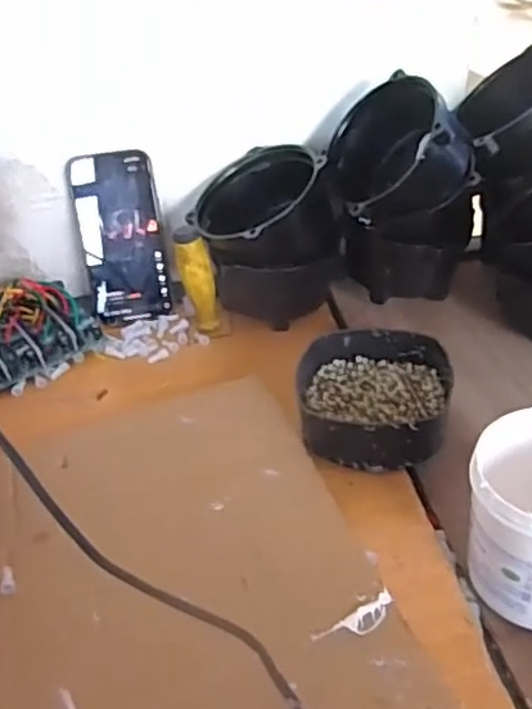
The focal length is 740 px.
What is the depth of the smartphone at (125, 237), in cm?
72.2
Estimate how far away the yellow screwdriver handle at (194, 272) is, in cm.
69.6
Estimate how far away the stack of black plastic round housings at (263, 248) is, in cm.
70.9
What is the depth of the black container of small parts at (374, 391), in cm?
58.2
